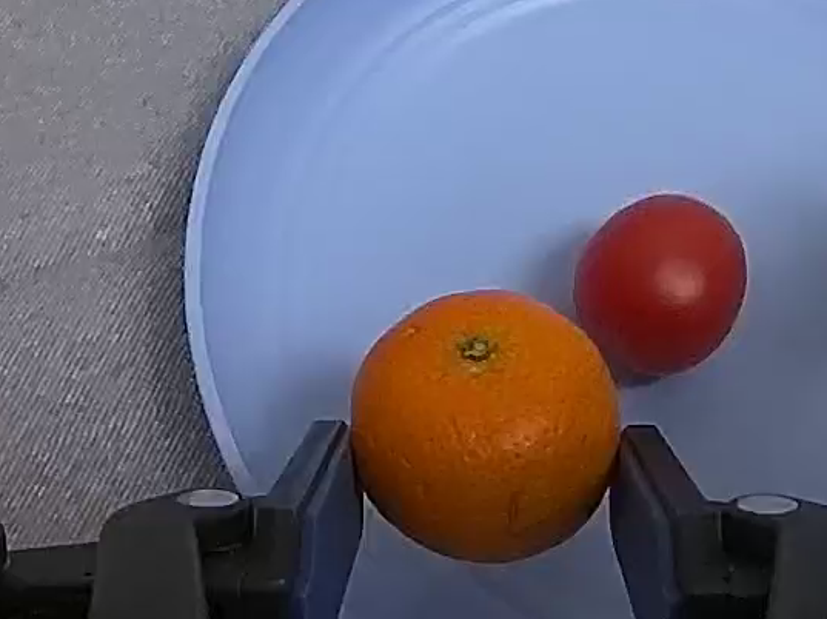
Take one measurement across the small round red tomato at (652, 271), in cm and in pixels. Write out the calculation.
Actual span ~ 3.0 cm
Opposite edges: (608, 219), (718, 347)
Span in the image = sqrt((718 - 608)**2 + (347 - 219)**2) = 169 px
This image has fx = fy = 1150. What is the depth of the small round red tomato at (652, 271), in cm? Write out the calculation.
Distance = focal length * actual span / span in the image = 1150 * 3.0 / 169 = 20.4 cm
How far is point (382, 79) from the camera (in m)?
0.233
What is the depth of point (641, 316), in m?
0.195
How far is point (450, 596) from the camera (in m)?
0.180
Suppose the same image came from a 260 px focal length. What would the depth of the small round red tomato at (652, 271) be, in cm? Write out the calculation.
Distance = focal length * actual span / span in the image = 260 * 3.0 / 169 = 4.6 cm
